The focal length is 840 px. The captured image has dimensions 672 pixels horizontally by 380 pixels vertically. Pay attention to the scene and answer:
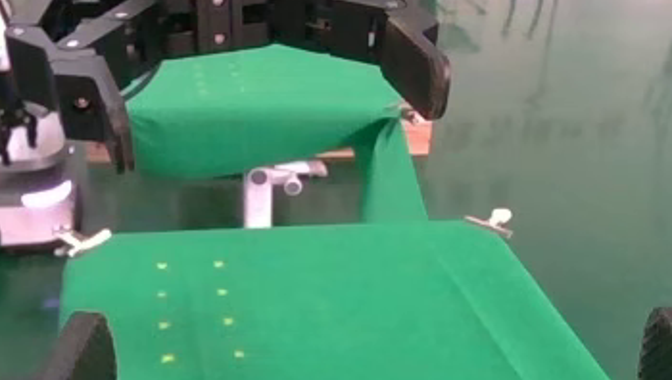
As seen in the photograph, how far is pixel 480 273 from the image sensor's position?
1022 mm

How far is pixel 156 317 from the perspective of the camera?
3.036ft

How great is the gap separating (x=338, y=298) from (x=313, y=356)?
0.358 ft

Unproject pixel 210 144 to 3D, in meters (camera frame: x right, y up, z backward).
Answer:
(-0.216, 0.074, -1.448)

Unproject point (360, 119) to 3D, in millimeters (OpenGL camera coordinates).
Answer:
(40, 117, -1464)

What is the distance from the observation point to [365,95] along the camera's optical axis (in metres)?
1.49

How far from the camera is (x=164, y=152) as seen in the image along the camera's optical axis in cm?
144.1

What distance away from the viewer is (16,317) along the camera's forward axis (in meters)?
1.80

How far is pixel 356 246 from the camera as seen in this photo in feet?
3.51

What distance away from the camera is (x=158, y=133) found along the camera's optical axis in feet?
4.68

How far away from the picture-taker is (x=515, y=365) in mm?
859

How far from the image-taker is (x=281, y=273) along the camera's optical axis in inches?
39.79

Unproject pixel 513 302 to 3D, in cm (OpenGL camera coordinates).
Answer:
(20.5, -13.1, -96.7)
